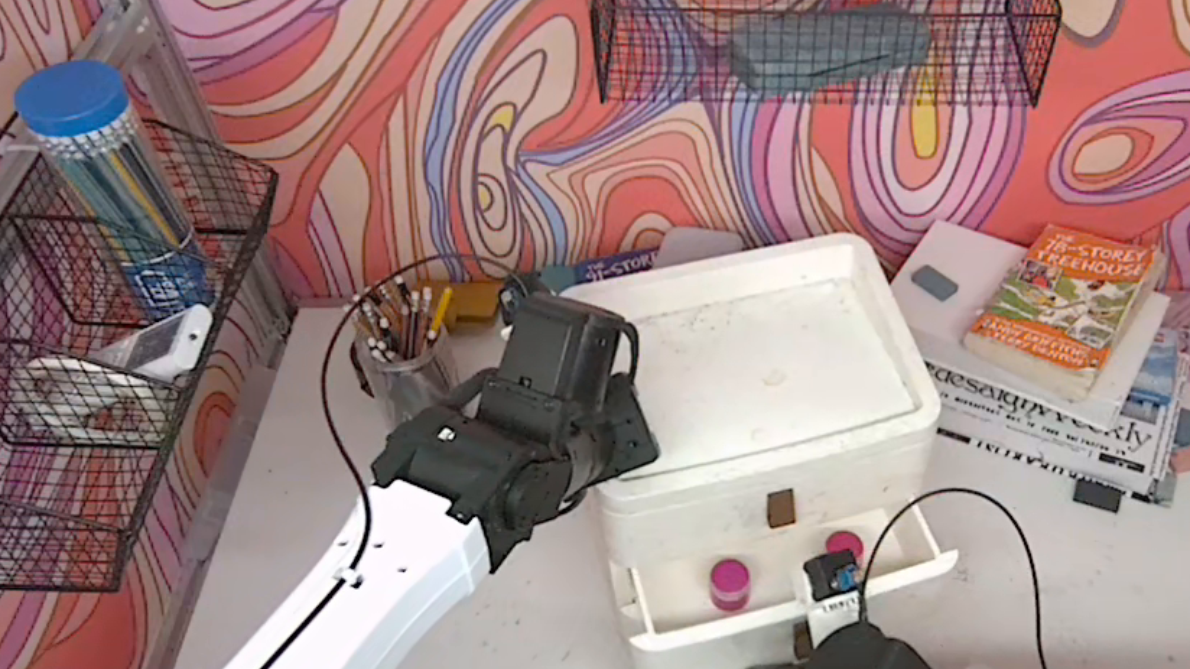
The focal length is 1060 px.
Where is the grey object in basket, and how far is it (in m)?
(761, 48), 1.023 m
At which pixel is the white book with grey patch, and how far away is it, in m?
(943, 282), 1.113 m
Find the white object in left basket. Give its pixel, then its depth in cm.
(122, 390), 72.2 cm
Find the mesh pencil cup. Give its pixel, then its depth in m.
(397, 322), 0.997 m
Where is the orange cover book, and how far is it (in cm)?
(1063, 307), 105.0 cm
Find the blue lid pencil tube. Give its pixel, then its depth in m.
(81, 114), 0.700 m
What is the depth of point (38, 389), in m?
0.72
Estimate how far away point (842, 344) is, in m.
0.87
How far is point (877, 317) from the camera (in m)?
0.88
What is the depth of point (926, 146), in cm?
112.1
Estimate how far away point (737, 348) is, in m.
0.87
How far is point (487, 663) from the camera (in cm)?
94.6
